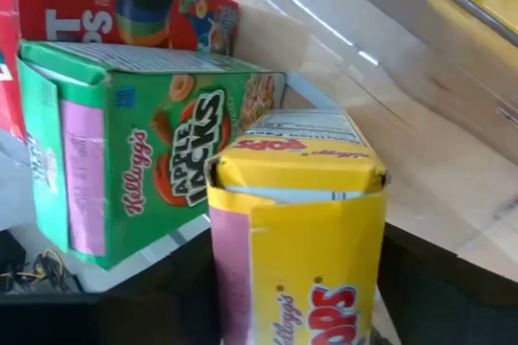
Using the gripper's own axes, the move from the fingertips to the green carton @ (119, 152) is 58 mm left, 29 mm up and 5 mm back.
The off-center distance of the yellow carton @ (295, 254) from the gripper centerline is 5 mm left.
